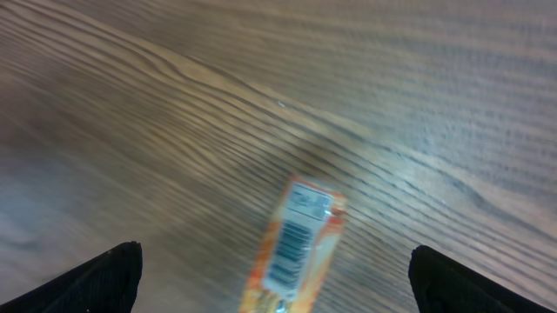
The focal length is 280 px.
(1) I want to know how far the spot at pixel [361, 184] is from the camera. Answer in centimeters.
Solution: approx. 16 centimeters
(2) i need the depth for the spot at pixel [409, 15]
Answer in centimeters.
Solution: approx. 17 centimeters
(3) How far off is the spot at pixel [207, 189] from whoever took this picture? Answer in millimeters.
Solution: approx. 180 millimeters
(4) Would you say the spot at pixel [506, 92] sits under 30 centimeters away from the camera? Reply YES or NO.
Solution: YES
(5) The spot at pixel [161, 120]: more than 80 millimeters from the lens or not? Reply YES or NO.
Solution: YES
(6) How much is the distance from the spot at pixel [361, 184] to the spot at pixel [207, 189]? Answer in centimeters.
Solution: approx. 10 centimeters
